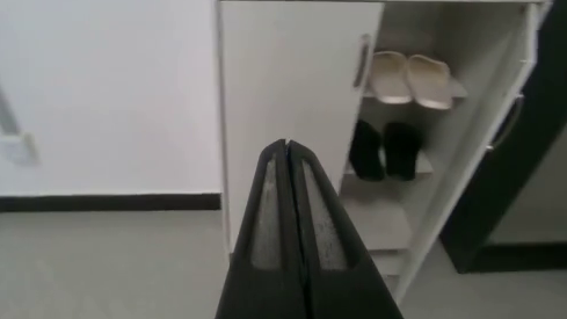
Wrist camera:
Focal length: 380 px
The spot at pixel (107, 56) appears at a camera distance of 869 millimeters.
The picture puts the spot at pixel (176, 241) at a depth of 1128 millimeters.
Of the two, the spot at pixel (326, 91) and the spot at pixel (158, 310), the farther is the spot at pixel (158, 310).
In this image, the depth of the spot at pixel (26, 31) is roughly 809 millimeters.
